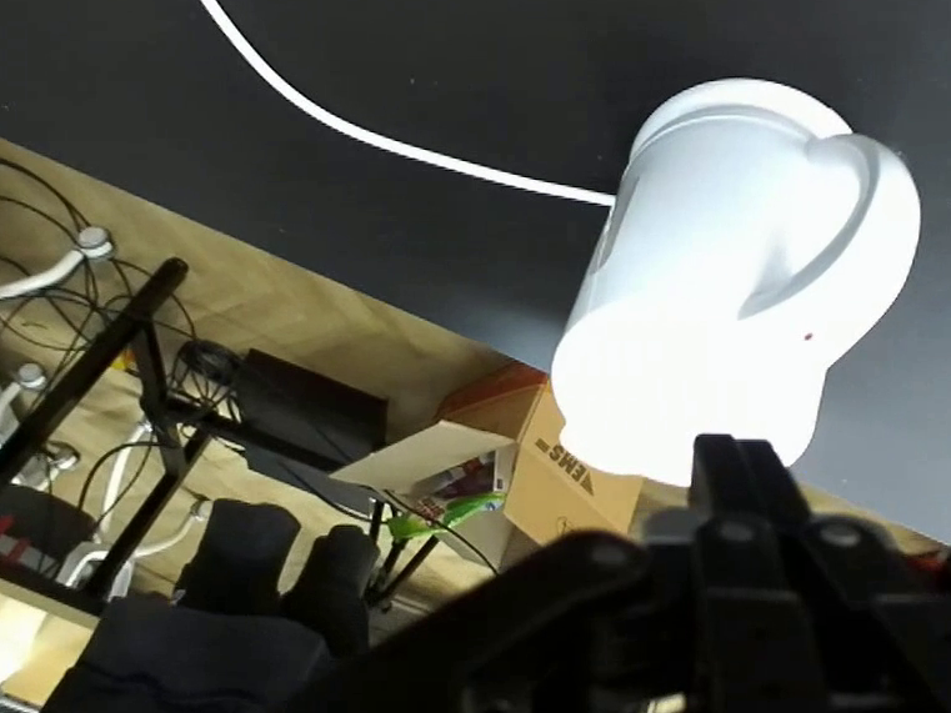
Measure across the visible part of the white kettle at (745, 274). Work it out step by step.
Physical span: about 21.5 cm
Edge pixels: (668, 482), (812, 98)
Apparent span = sqrt((812 - 668)^2 + (482 - 98)^2) = 410 px
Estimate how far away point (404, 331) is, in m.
2.072
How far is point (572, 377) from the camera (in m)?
0.431
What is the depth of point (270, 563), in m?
0.818
